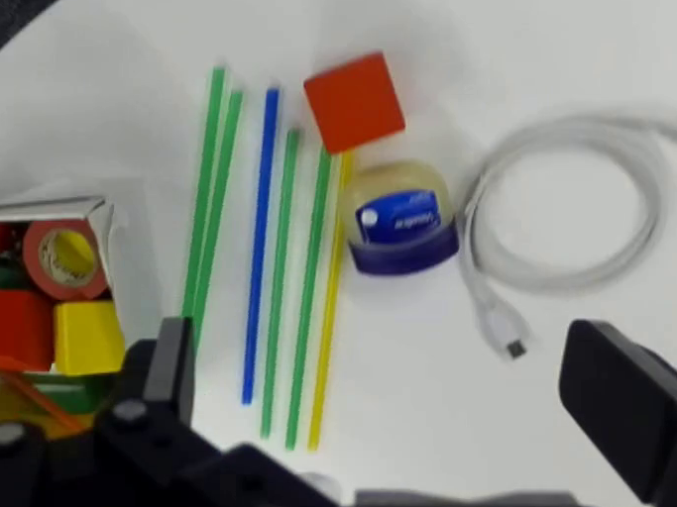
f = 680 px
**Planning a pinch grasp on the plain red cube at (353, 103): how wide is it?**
2.0 in

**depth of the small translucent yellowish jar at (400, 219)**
17.1 in

